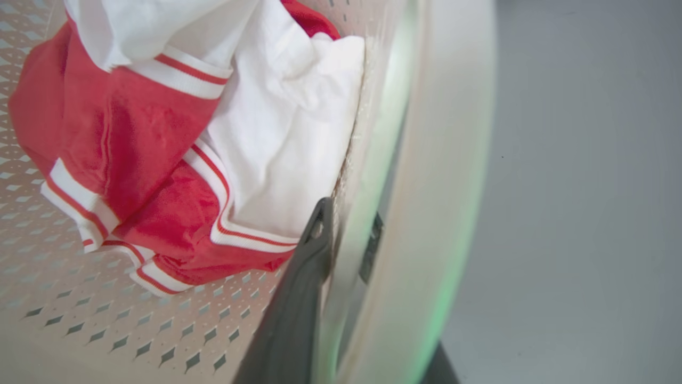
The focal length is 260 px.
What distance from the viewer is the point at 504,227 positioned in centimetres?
32.9

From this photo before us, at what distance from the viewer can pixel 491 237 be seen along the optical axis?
33.0cm

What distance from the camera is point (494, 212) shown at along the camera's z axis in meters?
0.329

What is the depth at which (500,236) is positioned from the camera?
0.329 metres

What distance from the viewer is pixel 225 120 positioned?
0.185 m
